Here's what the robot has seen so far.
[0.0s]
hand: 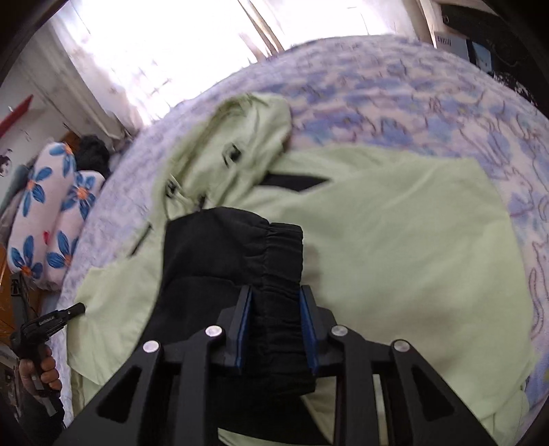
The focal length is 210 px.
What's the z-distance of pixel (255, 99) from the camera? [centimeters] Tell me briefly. Around 35.2 cm.
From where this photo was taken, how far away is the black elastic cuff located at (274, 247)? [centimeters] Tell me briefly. Approximately 13.5 cm.
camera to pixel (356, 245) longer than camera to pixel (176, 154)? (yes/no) No
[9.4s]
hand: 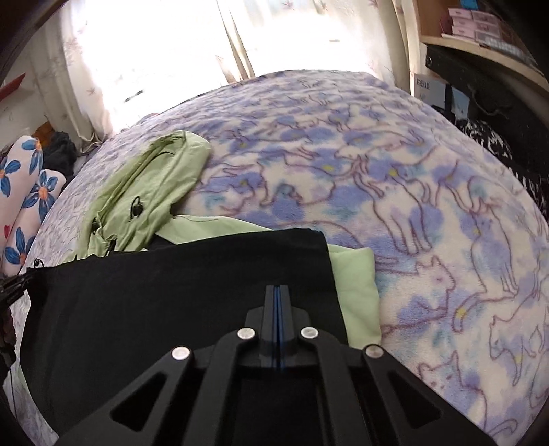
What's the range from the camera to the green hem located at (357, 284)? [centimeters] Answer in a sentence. The camera is 14.0 cm from the green hem located at (357, 284).
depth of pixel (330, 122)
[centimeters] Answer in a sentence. The camera is 32.2 cm from pixel (330, 122).
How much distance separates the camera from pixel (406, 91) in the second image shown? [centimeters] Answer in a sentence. It's roughly 69.0 cm from the lens.
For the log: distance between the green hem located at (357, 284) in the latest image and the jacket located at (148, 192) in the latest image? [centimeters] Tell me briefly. Around 29.0 cm.
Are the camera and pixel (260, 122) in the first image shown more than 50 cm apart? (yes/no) No
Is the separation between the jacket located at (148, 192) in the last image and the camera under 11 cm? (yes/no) No
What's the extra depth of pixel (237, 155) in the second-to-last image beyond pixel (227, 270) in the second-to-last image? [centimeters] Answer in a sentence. I'd say 11.9 cm.
